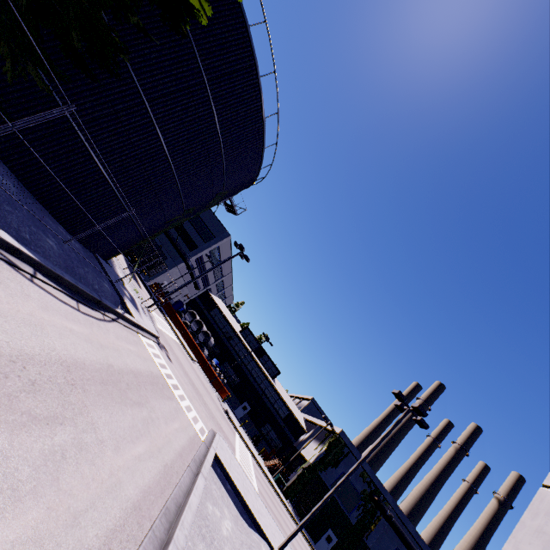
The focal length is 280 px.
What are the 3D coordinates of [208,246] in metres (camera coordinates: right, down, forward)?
(-10.85, -4.69, 44.78)

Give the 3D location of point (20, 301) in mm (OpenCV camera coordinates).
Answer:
(-5520, 568, 5957)

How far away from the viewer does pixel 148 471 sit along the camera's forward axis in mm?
6590

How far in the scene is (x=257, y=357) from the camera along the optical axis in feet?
169

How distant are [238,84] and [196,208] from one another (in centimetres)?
820

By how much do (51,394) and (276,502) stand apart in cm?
2855

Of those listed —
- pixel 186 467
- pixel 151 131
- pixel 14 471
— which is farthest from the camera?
pixel 151 131

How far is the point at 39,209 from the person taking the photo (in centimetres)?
1151

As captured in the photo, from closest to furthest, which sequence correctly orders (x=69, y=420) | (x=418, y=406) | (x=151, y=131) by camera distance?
(x=69, y=420) < (x=151, y=131) < (x=418, y=406)

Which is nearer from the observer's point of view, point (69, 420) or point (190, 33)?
point (69, 420)

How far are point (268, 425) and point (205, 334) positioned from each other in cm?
1808

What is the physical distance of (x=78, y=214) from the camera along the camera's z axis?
13422 mm

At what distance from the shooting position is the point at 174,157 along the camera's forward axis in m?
14.5

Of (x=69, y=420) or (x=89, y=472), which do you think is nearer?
(x=89, y=472)

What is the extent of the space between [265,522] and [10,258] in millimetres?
16089

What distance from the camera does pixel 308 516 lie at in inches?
531

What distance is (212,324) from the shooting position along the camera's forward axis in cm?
4972

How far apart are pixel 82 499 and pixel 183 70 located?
15.4m

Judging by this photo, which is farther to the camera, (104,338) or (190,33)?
(190,33)

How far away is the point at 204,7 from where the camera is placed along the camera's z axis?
33.5 feet

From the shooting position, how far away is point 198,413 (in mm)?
17109

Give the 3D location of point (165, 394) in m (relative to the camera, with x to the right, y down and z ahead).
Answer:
(-4.95, 5.42, 12.42)

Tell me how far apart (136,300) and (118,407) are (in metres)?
14.1
